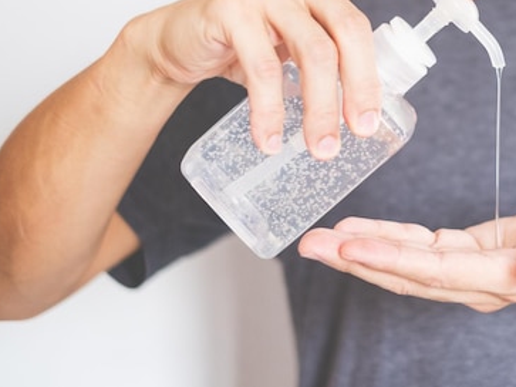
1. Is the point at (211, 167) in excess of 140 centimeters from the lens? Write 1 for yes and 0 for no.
0
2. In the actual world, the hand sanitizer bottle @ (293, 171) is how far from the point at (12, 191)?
About 17.6 centimeters.
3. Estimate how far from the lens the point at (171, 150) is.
About 85.8 centimeters.
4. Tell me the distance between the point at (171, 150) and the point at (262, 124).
About 23.6 centimeters.
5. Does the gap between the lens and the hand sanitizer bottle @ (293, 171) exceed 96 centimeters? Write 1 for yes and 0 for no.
0
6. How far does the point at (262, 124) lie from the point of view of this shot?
About 63.8 centimeters.
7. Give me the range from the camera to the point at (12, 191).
About 76.9 centimeters.
